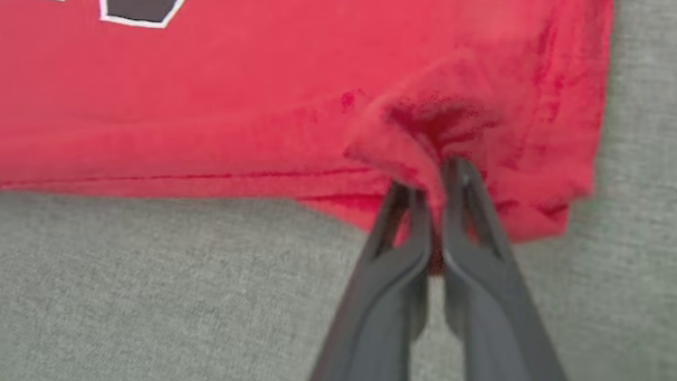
pixel [47, 38] / pixel [617, 213] distance (meters) = 0.213
pixel [650, 265] range from camera (meters) = 0.134
lens-to-pixel [31, 315] distance (meters) = 0.204
3D dist pixel [620, 365] to pixel [31, 315] (meters) = 0.186
pixel [522, 373] distance from viewpoint (meters) = 0.064
pixel [274, 259] depth estimate (meters) = 0.172
